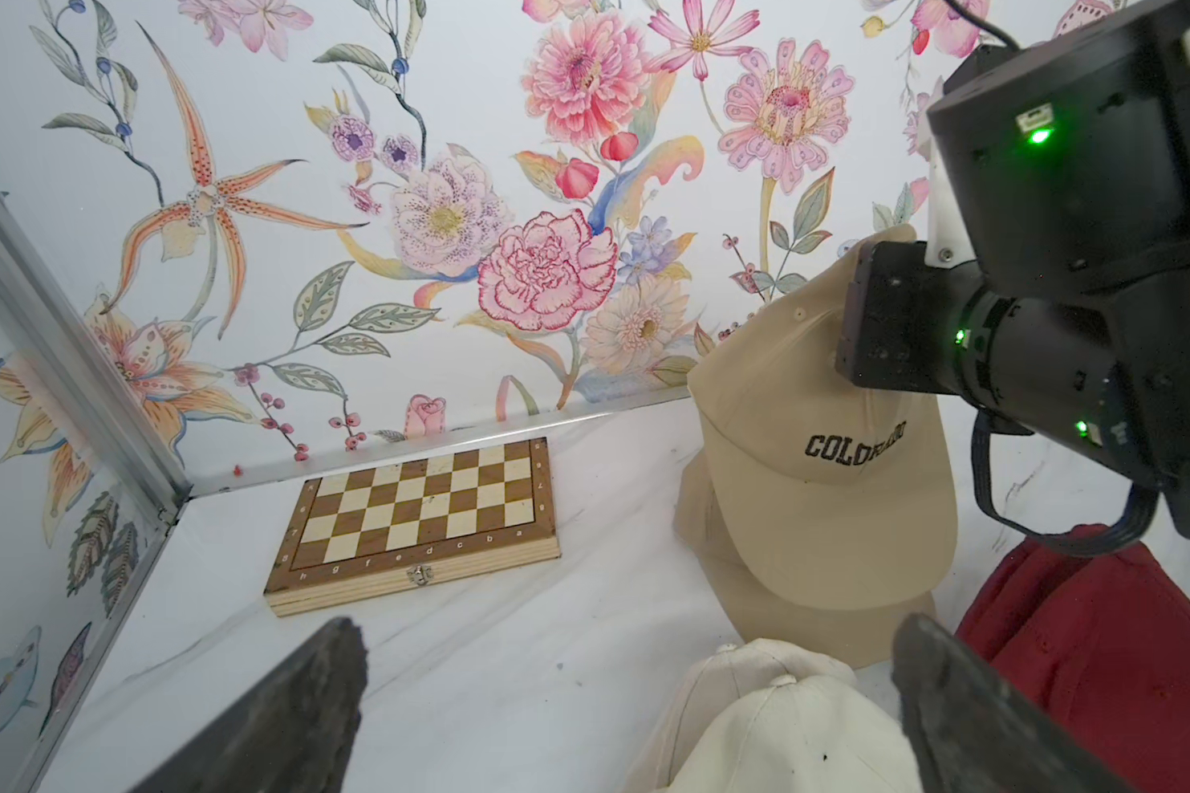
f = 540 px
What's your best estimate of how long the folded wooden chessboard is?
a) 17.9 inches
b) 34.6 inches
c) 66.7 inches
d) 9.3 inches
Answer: d
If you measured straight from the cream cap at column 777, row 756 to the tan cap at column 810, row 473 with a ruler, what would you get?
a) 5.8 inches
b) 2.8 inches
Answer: a
